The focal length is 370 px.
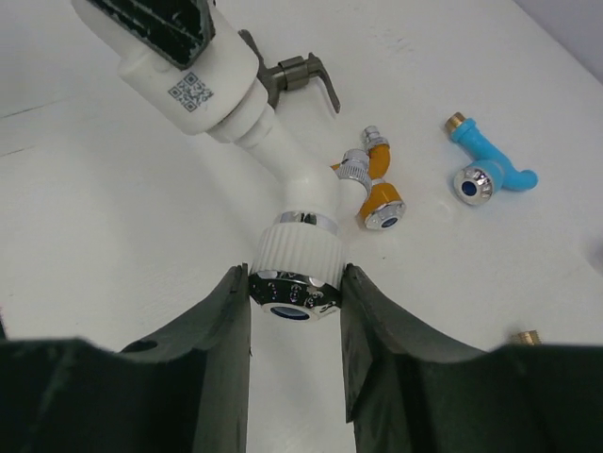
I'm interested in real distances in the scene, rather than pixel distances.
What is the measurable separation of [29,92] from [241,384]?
37.5 cm

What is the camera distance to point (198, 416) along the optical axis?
63 millimetres

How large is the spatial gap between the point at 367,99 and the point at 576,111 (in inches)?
10.65

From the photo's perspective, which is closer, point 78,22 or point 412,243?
point 412,243

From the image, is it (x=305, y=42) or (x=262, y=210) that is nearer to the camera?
(x=262, y=210)

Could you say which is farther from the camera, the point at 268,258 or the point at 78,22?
the point at 78,22

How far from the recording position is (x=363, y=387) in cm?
9.1

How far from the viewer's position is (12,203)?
0.294 meters

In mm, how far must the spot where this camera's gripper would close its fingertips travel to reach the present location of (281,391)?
157

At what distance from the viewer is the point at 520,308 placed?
327 millimetres

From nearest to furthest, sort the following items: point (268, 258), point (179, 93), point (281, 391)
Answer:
point (179, 93), point (268, 258), point (281, 391)

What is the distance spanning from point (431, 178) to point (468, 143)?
0.056 meters

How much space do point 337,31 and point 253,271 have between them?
0.398 m

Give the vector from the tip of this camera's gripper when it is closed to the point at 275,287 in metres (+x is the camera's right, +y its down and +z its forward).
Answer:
(-0.008, 0.003, -0.017)

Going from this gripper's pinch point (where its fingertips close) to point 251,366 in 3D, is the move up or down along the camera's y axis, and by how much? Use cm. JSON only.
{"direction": "down", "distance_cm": 8.3}

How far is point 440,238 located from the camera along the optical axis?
344 mm

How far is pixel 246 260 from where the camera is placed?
305mm

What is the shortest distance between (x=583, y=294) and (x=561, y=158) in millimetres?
161

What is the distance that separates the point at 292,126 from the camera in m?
0.369

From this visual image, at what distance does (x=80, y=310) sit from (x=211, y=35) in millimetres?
247

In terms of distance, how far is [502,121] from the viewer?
1.379ft

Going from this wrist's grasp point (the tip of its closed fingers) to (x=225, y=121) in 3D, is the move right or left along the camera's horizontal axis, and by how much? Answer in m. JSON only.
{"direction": "left", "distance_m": 0.025}

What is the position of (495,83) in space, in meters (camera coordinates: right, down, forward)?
(0.235, -0.180, 0.445)

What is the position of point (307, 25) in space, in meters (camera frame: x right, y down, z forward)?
(0.006, -0.245, 0.435)

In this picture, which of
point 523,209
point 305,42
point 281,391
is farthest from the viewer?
point 305,42

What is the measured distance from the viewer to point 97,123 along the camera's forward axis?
336 millimetres

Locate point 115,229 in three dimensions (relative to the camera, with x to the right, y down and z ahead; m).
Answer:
(-0.153, -0.001, 0.298)
